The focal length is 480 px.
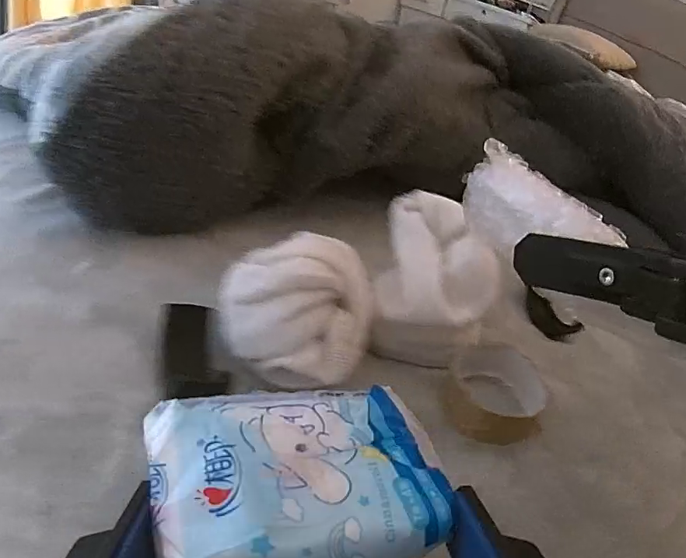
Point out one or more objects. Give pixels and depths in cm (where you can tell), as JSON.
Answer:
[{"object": "clear tape roll", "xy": [496, 396]}, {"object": "bubble wrap", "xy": [535, 201], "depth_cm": 16.5}, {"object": "grey bed sheet", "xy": [582, 552], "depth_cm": 14.6}, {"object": "light blue tissue pack", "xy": [294, 497], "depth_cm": 9.5}, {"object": "grey fluffy blanket", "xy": [278, 108], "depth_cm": 24.8}]

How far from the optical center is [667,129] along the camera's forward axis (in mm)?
342

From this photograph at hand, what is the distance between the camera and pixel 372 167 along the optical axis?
31.8cm

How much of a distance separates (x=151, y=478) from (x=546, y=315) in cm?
26.1

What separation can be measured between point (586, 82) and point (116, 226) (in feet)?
1.25

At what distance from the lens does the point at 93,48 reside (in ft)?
0.62

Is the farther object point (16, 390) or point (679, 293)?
point (16, 390)

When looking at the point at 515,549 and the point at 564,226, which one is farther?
the point at 564,226

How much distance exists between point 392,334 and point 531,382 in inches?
2.87

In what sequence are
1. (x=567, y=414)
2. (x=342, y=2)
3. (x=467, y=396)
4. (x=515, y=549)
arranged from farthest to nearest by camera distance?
(x=342, y=2), (x=567, y=414), (x=467, y=396), (x=515, y=549)

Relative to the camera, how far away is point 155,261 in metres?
0.23

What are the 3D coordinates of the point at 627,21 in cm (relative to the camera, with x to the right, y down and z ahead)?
(111.8, -107.2, 144.1)

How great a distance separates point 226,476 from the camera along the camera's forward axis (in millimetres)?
97

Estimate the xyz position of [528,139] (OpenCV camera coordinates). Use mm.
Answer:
(156, -122, 372)

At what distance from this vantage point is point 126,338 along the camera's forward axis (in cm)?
18.4

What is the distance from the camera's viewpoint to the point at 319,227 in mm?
306

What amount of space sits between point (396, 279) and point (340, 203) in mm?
143

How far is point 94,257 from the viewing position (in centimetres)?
22.5
